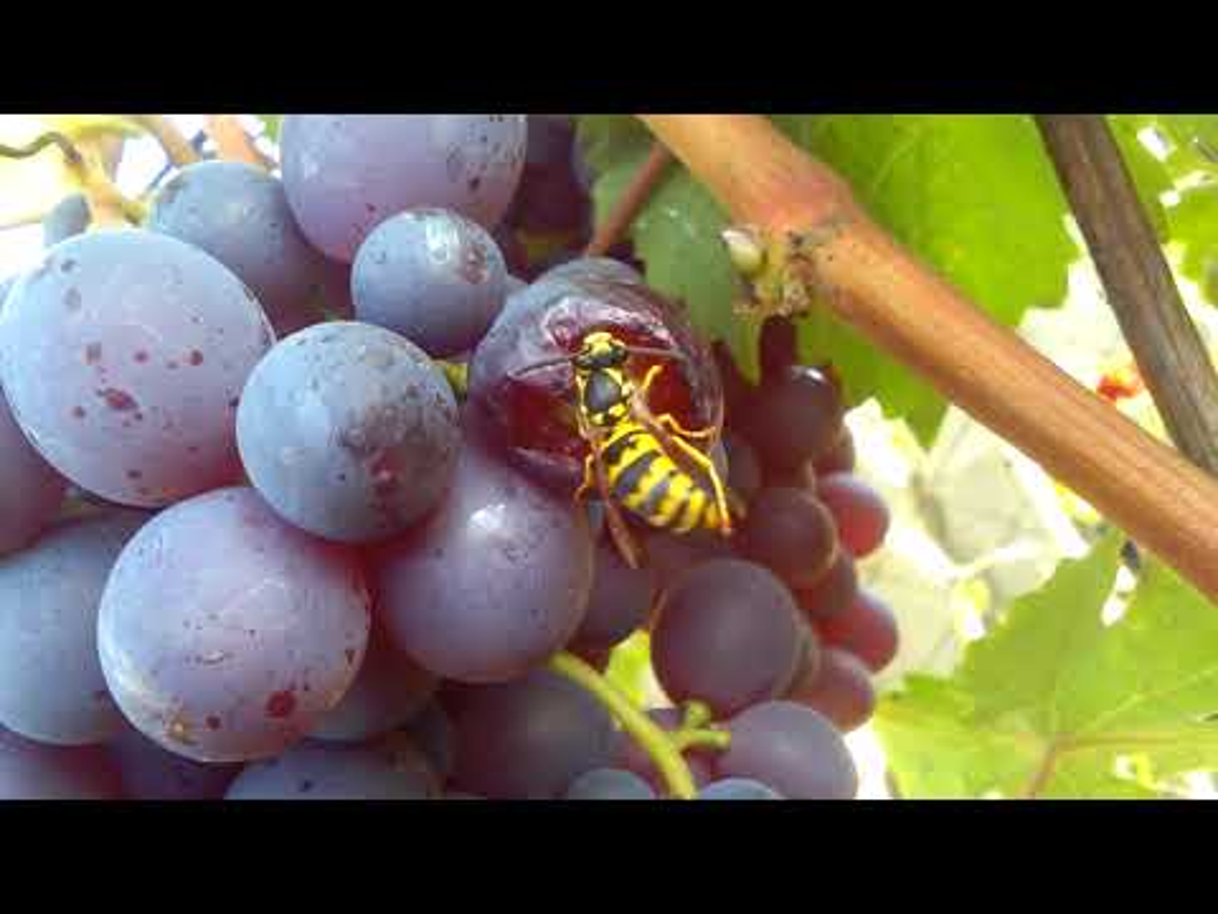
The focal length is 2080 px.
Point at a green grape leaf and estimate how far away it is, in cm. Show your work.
Location: (909, 191)
Endpoints: (600, 217), (1067, 232)
Size in pixels = √((1067 − 600)² + (232 − 217)²) = 467 px
Real size ≈ 4.2 cm
Distance = focal length × real size ÷ size in pixels = 2080 × 4.2 ÷ 467 = 18.7 cm
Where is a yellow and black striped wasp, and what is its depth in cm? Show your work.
Location: (640, 448)
Endpoints: (584, 338), (686, 531)
Size in pixels = √((686 − 584)² + (531 − 338)²) = 218 px
Real size ≈ 1.5 cm
Distance = focal length × real size ÷ size in pixels = 2080 × 1.5 ÷ 218 = 14.3 cm
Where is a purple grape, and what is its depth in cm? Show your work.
Location: (229, 628)
Endpoints: (107, 679), (361, 575)
Size in pixels = √((361 − 107)² + (679 − 575)²) = 274 px
Real size ≈ 1.7 cm
Distance = focal length × real size ÷ size in pixels = 2080 × 1.7 ÷ 274 = 12.9 cm
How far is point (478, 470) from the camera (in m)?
0.133
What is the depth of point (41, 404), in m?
0.128
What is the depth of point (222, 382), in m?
0.130
